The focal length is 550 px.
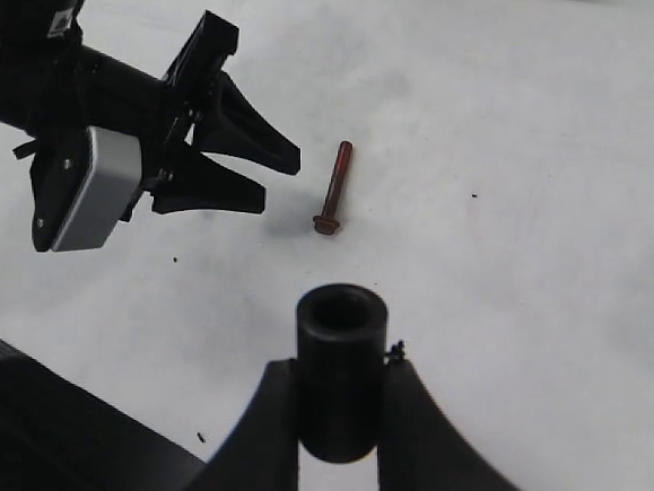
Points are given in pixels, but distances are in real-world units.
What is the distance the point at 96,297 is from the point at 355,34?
306mm

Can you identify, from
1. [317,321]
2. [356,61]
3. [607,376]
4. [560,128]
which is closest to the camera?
[317,321]

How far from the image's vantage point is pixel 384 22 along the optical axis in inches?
17.87

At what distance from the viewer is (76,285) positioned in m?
0.477

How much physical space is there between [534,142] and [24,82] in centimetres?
31.9

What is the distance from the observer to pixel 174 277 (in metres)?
0.451

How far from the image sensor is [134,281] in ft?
1.512

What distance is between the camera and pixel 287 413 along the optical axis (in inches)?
3.74

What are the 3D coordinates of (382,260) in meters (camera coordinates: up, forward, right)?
(-0.011, 0.406, 0.040)

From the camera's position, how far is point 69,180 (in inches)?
10.10

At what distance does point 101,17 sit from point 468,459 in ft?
1.904

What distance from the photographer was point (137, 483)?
1.363 feet

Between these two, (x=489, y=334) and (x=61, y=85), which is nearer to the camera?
(x=61, y=85)

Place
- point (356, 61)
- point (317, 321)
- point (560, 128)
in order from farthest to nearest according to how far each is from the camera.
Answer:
point (356, 61)
point (560, 128)
point (317, 321)

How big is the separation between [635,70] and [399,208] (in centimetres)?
19.1

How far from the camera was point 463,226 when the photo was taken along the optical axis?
1.295 ft

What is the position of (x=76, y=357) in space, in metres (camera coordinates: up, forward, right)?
(-0.090, 0.460, -0.203)

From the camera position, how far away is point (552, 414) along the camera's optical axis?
0.351 m

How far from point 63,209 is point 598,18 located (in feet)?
1.258

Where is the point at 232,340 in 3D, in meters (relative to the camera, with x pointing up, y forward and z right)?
(-0.071, 0.424, -0.071)

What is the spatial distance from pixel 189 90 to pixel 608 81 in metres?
0.292

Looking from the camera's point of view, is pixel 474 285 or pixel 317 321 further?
pixel 474 285
